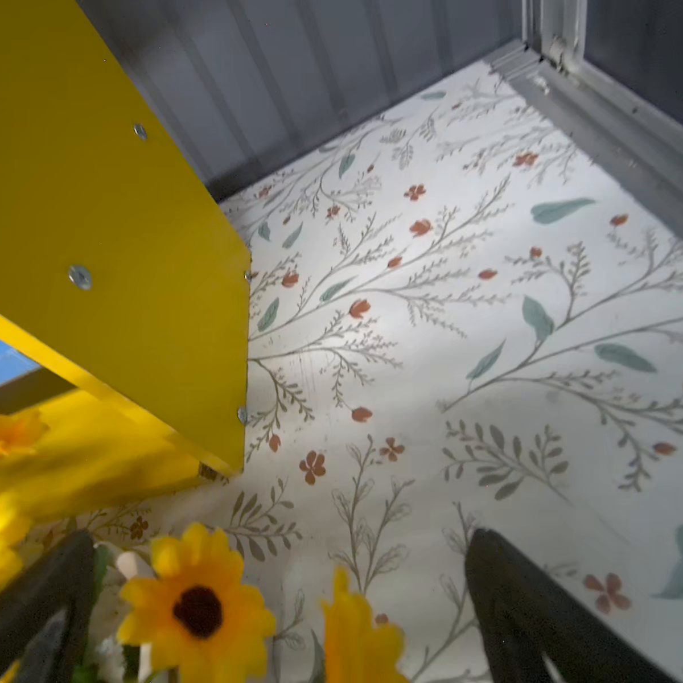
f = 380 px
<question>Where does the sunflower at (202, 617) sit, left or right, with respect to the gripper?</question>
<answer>That's left.</answer>
